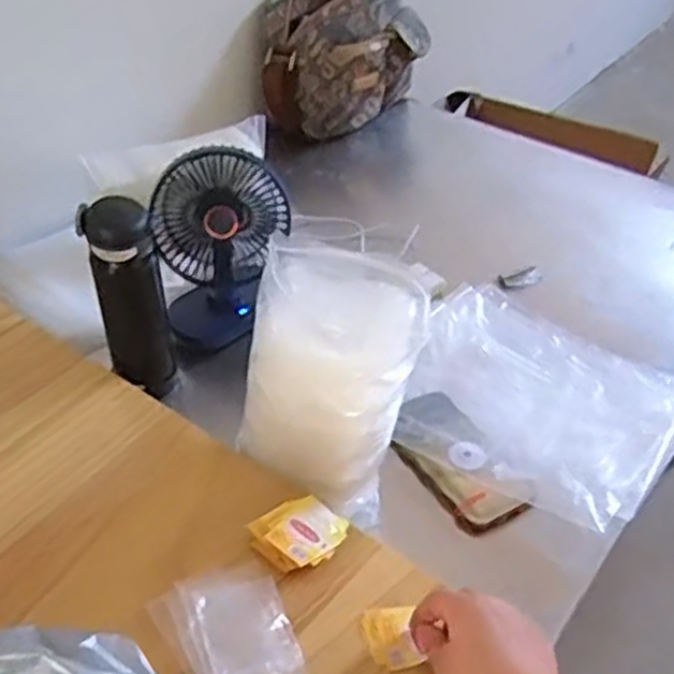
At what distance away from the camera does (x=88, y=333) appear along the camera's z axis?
3.029ft

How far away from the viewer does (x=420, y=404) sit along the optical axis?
86.3 cm

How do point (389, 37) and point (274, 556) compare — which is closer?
point (274, 556)

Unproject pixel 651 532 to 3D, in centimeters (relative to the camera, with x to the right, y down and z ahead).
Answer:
(49.9, 31.0, 128.8)

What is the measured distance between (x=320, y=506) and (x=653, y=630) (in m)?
0.76

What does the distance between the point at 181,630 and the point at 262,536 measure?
9.8 cm

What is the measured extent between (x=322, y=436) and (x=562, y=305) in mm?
821

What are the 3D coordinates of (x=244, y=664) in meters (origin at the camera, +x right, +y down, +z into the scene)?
(-0.067, 0.236, 0.579)

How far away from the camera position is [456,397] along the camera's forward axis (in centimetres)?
87.2

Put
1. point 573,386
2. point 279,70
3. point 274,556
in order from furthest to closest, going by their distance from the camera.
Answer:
point 279,70 > point 573,386 > point 274,556

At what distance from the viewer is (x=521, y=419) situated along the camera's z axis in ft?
2.87

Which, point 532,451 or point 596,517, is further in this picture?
point 532,451

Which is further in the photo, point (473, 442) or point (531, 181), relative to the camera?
point (531, 181)

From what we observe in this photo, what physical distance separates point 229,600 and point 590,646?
2.537 feet

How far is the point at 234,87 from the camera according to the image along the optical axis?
1.26 m

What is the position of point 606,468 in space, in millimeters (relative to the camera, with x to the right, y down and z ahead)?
(263, 128, 794)

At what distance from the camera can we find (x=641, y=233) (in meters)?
1.26

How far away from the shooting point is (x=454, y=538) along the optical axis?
2.498 feet

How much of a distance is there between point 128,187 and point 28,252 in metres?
0.19

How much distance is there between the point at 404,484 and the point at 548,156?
2.396ft

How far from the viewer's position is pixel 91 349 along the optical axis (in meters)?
0.91

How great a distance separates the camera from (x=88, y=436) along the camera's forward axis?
781 mm

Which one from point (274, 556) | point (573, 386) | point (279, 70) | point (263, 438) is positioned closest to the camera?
point (274, 556)
